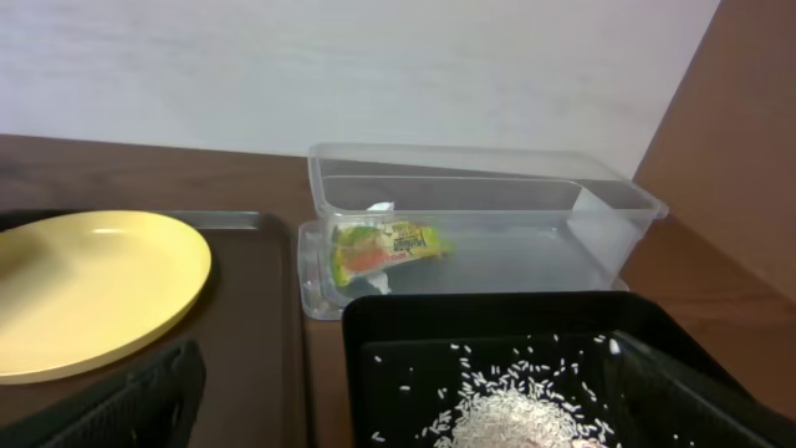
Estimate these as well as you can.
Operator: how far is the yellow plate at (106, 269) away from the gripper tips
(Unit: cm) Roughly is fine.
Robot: approx. 34 cm
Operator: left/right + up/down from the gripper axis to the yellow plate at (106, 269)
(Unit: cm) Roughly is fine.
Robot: 24 cm left and 10 cm down
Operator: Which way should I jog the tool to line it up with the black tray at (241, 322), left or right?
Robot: left
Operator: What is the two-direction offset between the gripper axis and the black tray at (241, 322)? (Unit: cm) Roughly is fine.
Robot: 12 cm left and 13 cm down
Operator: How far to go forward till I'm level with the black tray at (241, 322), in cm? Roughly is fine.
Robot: approx. 18 cm
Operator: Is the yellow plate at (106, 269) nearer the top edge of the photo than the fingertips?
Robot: yes
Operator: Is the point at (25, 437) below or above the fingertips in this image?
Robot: below
